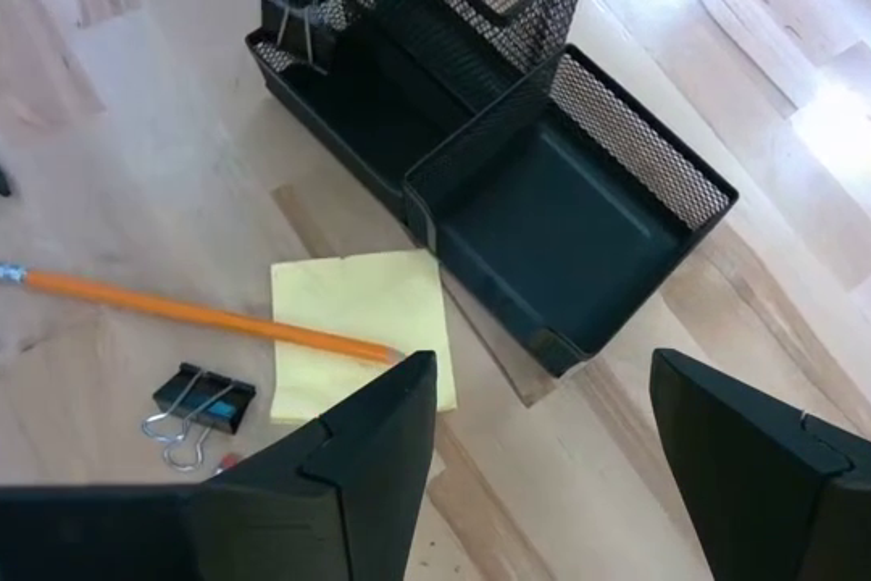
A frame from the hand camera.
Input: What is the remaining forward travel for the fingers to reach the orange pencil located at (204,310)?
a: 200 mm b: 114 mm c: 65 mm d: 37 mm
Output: b
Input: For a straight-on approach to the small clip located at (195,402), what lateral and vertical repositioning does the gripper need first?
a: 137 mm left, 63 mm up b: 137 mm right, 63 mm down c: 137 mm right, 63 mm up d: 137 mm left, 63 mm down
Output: d
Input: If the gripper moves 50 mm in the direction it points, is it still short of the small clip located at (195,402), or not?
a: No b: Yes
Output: b
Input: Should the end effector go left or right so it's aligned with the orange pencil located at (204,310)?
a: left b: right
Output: a
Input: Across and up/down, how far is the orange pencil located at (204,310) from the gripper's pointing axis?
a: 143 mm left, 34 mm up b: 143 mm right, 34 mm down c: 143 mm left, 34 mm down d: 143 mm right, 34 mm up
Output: c
